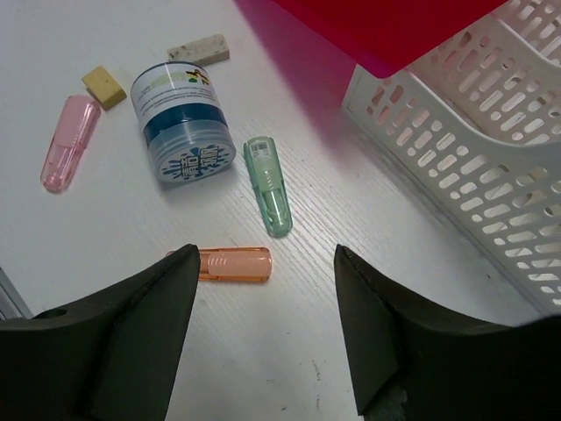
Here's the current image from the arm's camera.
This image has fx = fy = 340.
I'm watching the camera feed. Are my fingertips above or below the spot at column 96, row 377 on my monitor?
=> above
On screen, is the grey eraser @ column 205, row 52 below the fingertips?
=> no
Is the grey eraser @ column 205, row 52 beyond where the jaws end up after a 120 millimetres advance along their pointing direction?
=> yes
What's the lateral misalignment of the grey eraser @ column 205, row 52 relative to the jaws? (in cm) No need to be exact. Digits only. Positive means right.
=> -6
